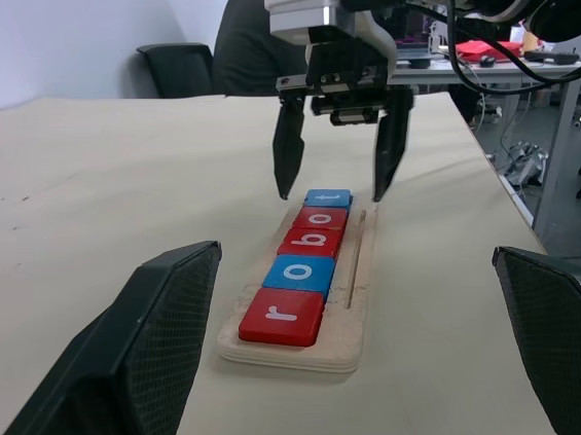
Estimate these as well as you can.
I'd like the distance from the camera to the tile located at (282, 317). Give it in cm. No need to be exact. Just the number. 17
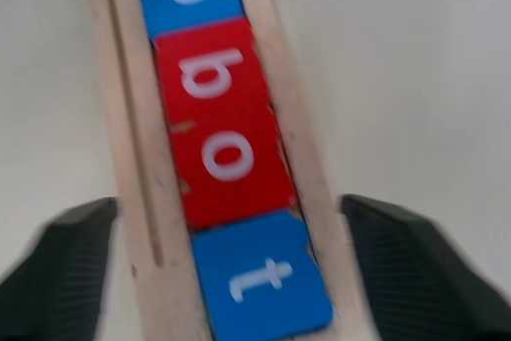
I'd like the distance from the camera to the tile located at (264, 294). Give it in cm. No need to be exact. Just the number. 10
